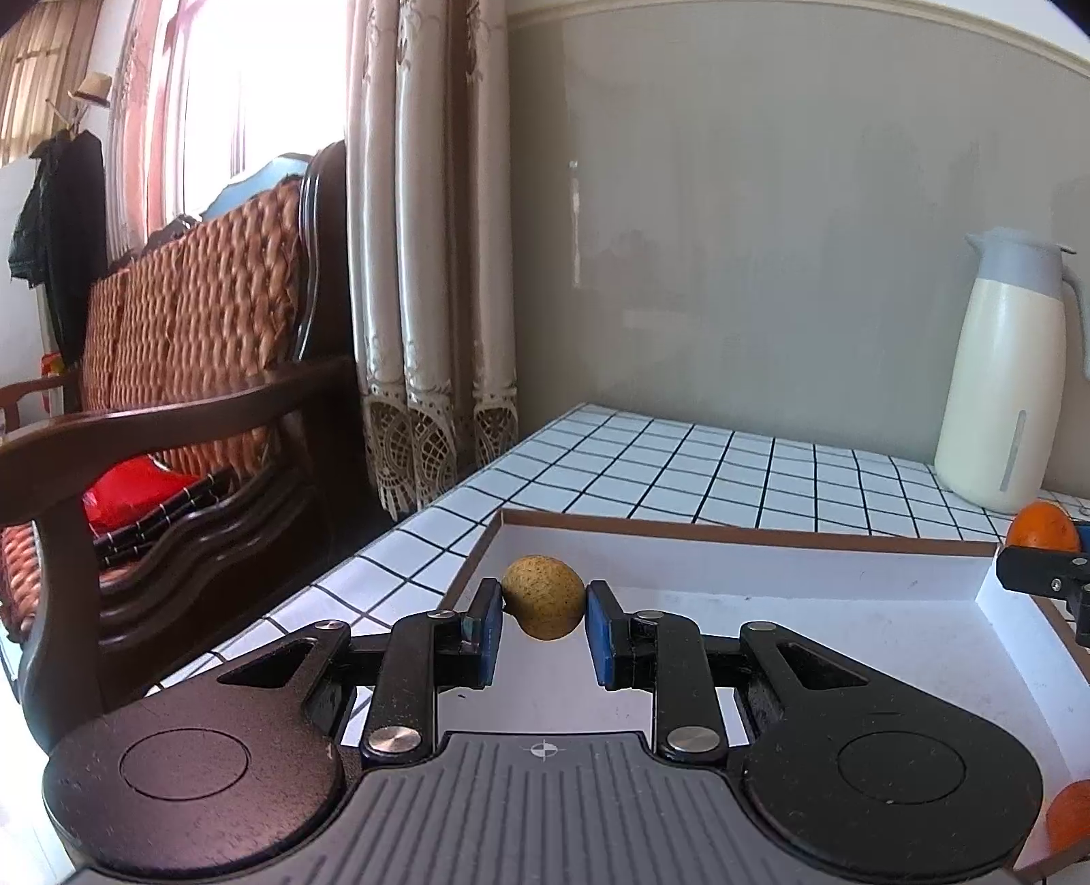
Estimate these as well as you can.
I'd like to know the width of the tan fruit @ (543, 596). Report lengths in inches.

About 1.1in across.

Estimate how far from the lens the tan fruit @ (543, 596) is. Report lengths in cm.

Depth: 14.3cm.

